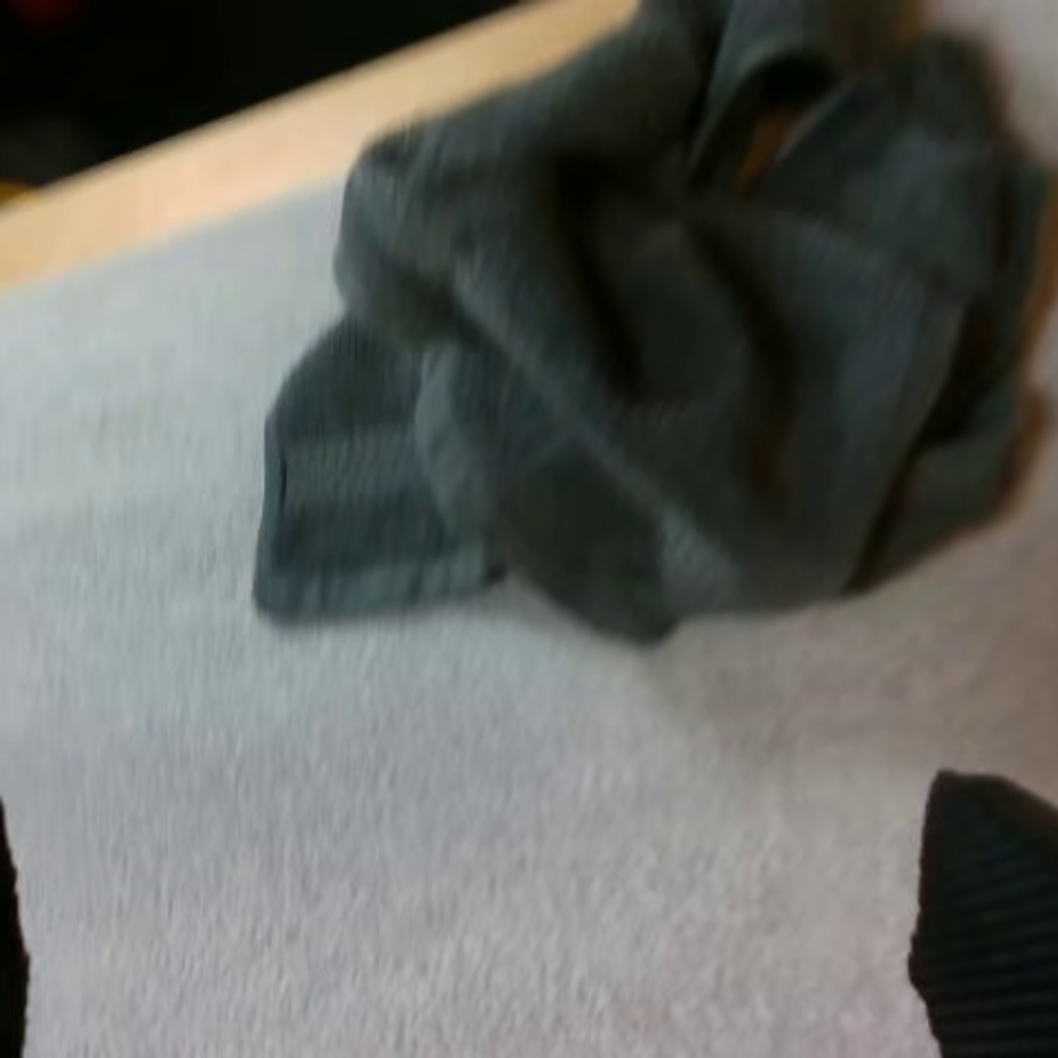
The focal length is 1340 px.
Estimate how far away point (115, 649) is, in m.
0.550
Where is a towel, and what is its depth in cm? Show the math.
Pixel: (688, 331)
Endpoints: (342, 298), (1023, 336)
Size in the image = sqrt((1023 - 342)^2 + (336 - 298)^2) = 682 px
Real size: about 20.8 cm
Depth = focal length * real size / size in the image = 1340 * 20.8 / 682 = 40.9 cm
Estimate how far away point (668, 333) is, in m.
0.393
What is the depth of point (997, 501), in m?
0.384
